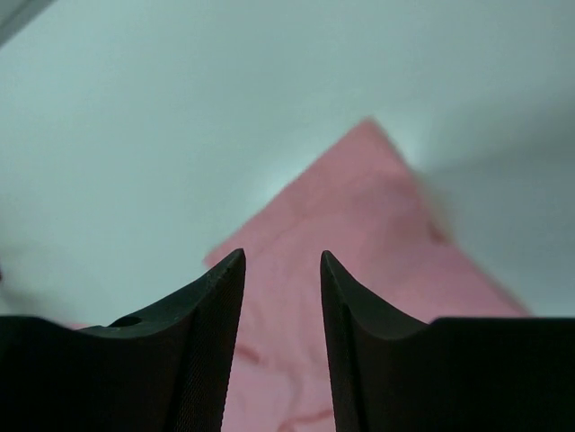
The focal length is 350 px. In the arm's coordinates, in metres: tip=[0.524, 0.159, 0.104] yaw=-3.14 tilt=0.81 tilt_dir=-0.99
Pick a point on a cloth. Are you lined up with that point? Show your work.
Cloth: pixel (356, 206)
Where the gripper would land if it went straight down: (354, 219)
Error right in the picture ≈ 0.001 m
Error up in the picture ≈ 0.008 m
Picture right, in the arm's axes = (cos(yaw), sin(yaw)) = (cos(-3.14), sin(-3.14)) = (-1.000, -0.002)
Picture up, in the arm's axes = (-sin(yaw), cos(yaw)) = (0.002, -1.000)
Move = error right × picture right + error up × picture up = 0.001 × (-1.000, -0.002) + 0.008 × (0.002, -1.000) = (-0.001, -0.008) m
Goal = tip + move = (0.524, 0.159) + (-0.001, -0.008) = (0.523, 0.151) m
Distance to move = √((-0.001)² + (-0.008)²) = 0.008 m
Lined up (within 0.02 m)? 0.008 < 0.02, so yes
